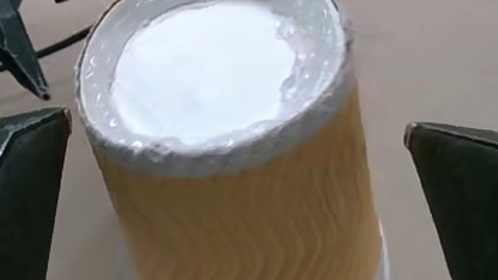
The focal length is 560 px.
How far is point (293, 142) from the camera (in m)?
0.101
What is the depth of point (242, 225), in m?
0.112
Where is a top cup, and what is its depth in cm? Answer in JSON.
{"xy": [227, 165], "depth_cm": 10.0}
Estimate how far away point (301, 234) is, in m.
0.118
